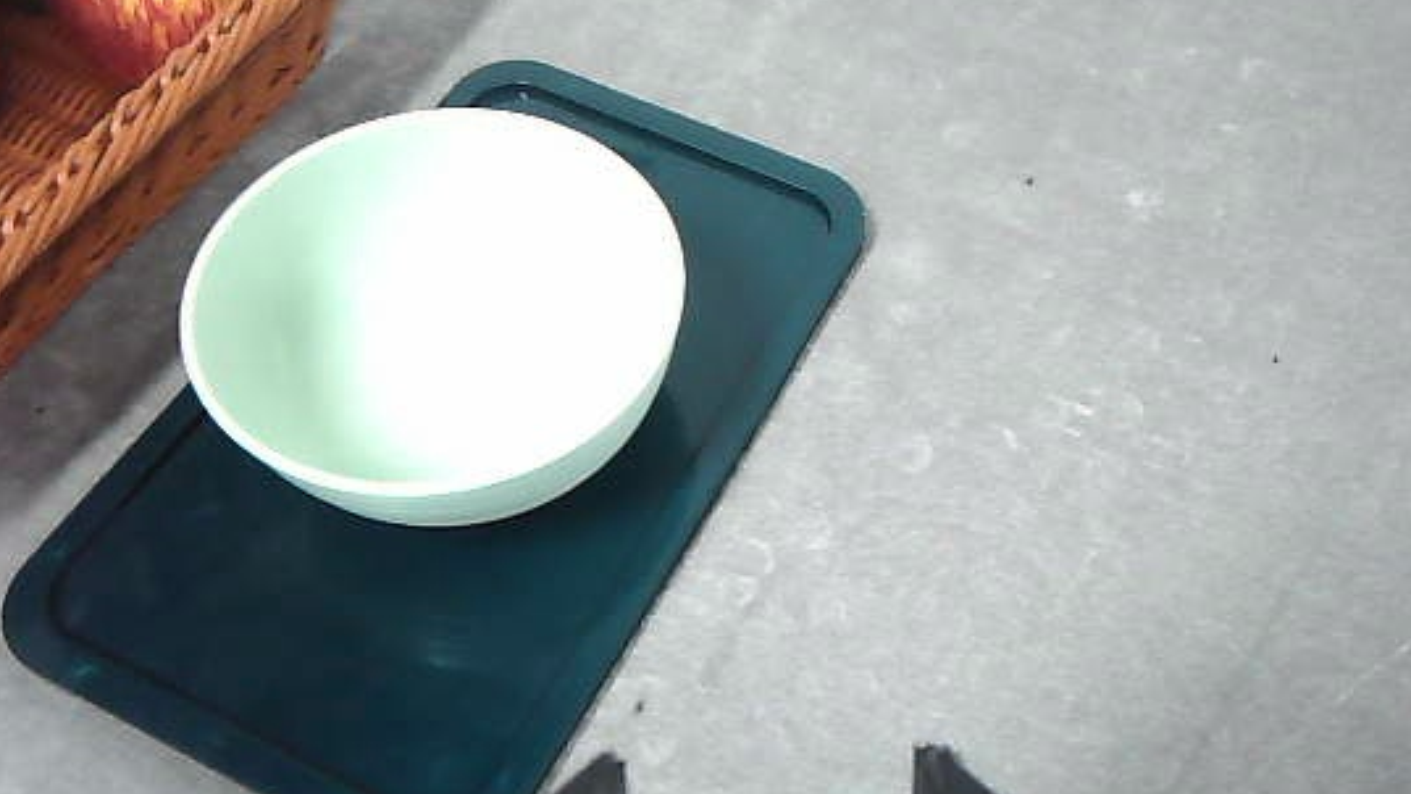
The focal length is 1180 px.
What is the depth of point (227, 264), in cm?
33.4
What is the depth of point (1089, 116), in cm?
44.8
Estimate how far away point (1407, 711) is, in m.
0.34
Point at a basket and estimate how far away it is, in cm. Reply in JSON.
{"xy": [74, 161], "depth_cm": 34.5}
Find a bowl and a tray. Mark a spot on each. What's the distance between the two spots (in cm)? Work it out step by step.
Bowl: at (432, 314), depth ≈ 37.6 cm
Tray: at (384, 679), depth ≈ 33.1 cm
Offset in the image plane ≈ 10.9 cm
Depth offset = 37.6 - 33.1 = 4.5 cm
Total distance = √(offset in the image plane² + depth offset²) = √(10.9² + 4.5²) = 11.8 cm
